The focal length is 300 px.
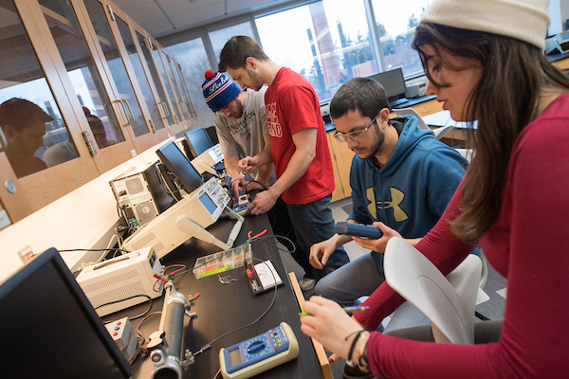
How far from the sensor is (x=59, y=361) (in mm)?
525

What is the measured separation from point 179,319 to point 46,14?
1214 mm

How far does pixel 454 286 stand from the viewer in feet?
2.70

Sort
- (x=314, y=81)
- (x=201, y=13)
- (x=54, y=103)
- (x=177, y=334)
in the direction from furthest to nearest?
(x=314, y=81) → (x=201, y=13) → (x=54, y=103) → (x=177, y=334)

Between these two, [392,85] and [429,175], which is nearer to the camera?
[429,175]

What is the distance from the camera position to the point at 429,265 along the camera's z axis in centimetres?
74

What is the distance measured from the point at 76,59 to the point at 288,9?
4.22 metres

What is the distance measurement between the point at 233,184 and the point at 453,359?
186cm

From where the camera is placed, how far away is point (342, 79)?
496 centimetres

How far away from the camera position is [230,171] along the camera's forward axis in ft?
7.82

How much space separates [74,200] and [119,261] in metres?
0.87

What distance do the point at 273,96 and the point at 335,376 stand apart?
4.86 feet

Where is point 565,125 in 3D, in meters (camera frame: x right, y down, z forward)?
(0.39, -0.09, 0.43)

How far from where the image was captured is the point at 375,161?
1.37 meters

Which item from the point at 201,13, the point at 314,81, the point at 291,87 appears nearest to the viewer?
the point at 291,87

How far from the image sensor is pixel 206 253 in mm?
1444

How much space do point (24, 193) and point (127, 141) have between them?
0.86 m

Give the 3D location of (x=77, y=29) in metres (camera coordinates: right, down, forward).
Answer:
(-0.96, -0.74, 1.41)

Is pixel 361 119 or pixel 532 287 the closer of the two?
pixel 532 287

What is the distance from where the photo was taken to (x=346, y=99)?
1.30m

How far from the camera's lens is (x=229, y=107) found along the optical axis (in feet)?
6.85

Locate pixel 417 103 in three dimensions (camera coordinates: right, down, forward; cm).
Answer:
(174, -112, 396)
